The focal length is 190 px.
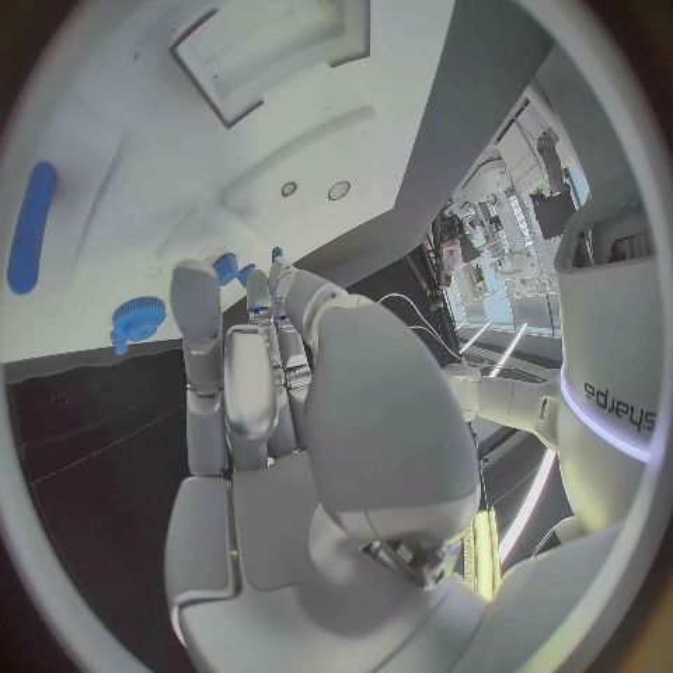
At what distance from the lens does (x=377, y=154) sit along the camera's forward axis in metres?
0.14

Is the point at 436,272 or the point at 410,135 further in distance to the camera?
the point at 436,272

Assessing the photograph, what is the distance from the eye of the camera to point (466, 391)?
1.245ft

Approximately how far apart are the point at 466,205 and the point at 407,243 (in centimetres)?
315.6

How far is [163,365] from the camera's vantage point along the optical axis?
1.946 ft

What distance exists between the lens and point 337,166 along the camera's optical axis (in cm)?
12.8

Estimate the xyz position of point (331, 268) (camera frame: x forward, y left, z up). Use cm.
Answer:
(39.1, -0.2, 11.4)

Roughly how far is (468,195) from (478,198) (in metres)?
0.16

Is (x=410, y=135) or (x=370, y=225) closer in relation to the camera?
(x=410, y=135)

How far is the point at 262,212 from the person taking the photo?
13.7 centimetres

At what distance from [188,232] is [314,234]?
0.14 m

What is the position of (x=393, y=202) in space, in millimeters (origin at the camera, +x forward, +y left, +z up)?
(233, -88, 150)

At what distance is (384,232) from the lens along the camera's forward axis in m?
0.33

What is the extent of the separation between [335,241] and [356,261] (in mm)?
171

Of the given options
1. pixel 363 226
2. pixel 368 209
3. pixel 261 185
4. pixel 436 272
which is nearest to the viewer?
pixel 261 185

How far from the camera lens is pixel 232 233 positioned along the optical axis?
13.8 cm

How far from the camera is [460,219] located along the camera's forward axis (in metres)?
2.25

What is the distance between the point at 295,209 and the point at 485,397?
1.596 ft

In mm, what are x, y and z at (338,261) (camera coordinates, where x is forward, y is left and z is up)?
(368, -16, 120)

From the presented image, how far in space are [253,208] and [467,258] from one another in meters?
3.25

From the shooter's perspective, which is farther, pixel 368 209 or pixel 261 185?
pixel 368 209

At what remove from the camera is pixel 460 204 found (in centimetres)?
235.9

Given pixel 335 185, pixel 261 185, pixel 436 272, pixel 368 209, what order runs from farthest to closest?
pixel 436 272
pixel 368 209
pixel 335 185
pixel 261 185
